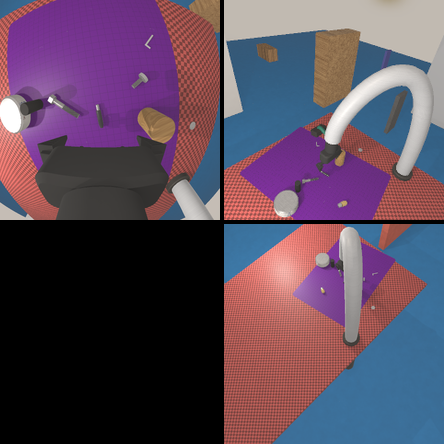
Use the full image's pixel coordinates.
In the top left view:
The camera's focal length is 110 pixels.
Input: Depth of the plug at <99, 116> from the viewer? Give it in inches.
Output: 7.7 inches or so.
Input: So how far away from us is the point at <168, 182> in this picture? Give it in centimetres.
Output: Looks like 26.4 centimetres.
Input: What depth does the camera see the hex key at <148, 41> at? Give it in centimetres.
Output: Looks like 17.3 centimetres.
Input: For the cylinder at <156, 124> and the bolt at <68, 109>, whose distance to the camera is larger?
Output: The bolt is the more distant one.
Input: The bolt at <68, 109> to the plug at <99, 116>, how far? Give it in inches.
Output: My estimate is 2.3 inches.
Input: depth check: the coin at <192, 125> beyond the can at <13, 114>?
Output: Yes.
